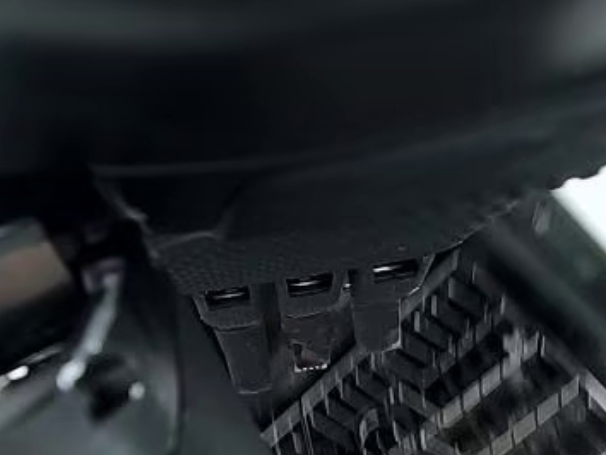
I want to know how far point 502,159 is from the camera. Use inches. Roughly is fine.
Answer:
~3 inches.
How much distance separates the camera from point 233,257? Use inches. Roughly is fine.
Answer:
~3 inches.
What is the depth value of point 577,305? Use inches. Roughly is fine.
Answer:
~14 inches.
How far is point 598,262 to point 427,324? Use inches. Roughly is fine.
Answer:
~4 inches.
